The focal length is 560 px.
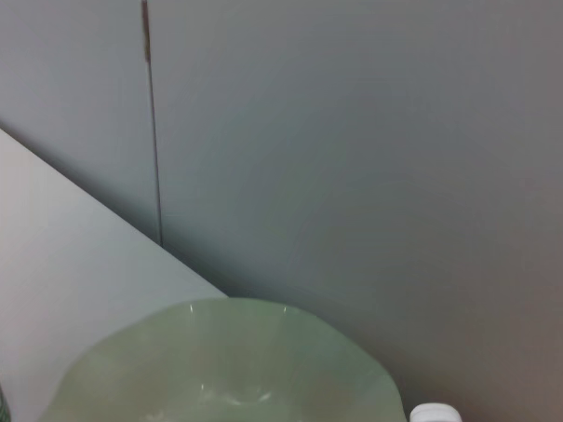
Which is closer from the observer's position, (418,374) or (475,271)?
(475,271)

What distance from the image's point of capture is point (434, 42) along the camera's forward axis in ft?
0.891

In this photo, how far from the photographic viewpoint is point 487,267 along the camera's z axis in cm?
31.9

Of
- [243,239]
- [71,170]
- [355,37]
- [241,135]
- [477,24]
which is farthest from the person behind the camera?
[71,170]

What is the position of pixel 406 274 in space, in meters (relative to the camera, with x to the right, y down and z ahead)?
(0.080, 0.041, 0.361)

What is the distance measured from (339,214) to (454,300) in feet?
0.296

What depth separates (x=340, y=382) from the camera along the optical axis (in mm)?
365

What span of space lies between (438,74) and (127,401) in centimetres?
26.8

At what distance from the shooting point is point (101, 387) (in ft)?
1.134

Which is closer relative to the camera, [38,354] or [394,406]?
[394,406]

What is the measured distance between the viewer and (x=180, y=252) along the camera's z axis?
1.747ft

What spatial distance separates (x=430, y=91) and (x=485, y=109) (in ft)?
0.095

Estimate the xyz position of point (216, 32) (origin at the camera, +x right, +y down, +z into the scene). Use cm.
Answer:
(-4.1, -11.4, 36.3)

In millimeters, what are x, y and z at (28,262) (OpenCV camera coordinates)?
(-212, 43, 482)

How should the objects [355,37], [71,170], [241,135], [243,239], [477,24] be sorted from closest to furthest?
[477,24] → [355,37] → [241,135] → [243,239] → [71,170]

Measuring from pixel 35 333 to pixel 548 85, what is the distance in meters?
0.379

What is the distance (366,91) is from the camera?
1.019ft

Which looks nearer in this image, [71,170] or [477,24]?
[477,24]

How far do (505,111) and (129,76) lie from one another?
29.7cm

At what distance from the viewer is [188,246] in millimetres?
518

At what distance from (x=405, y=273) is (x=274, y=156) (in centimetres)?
11.7

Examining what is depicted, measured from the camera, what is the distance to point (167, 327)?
373mm

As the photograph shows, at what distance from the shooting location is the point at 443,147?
297 mm
